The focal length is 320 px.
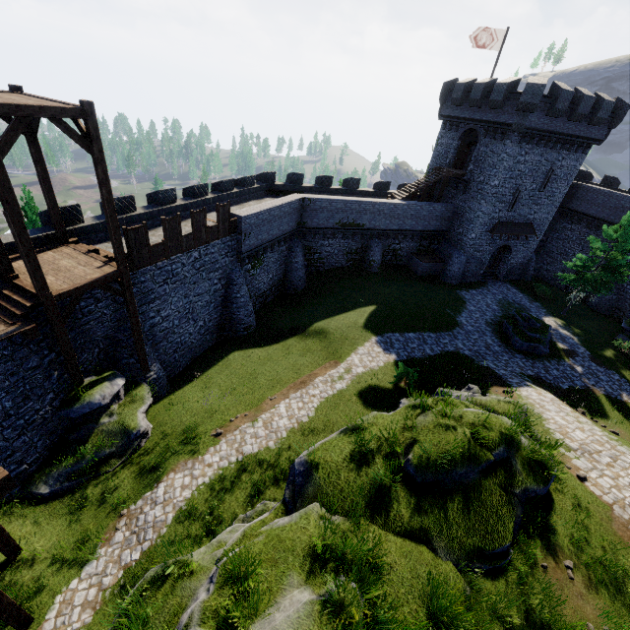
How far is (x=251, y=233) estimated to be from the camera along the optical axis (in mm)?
22000

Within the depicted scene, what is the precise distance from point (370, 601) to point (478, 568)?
124 inches

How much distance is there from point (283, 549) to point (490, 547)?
5.30m

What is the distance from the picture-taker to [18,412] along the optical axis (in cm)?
1139

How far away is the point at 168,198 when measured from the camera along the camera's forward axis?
65.6 feet

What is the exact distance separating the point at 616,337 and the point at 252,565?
32.5 m

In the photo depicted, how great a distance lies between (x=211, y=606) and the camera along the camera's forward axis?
6227mm

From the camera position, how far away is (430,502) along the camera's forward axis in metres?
8.45

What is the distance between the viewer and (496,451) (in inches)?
372

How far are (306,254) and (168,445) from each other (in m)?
20.7

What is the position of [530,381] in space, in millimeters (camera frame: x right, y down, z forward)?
(12771, 3945, 18703)

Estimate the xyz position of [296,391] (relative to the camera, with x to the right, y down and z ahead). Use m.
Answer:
(-1.02, 4.26, 17.59)

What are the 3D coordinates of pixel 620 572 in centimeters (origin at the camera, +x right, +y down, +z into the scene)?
(809, 681, 834)

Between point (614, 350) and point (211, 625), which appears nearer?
point (211, 625)

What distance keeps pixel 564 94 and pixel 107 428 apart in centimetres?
3733

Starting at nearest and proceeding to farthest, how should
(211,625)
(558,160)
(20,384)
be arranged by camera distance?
(211,625), (20,384), (558,160)

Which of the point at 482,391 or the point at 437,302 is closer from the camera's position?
the point at 482,391

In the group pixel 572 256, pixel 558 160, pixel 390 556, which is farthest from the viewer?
pixel 572 256

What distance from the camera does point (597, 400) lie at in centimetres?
2033

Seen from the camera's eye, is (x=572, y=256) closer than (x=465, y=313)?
No

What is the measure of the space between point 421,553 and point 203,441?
10.3 metres

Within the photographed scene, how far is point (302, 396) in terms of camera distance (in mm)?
17156

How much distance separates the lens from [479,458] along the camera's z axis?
9.17 metres
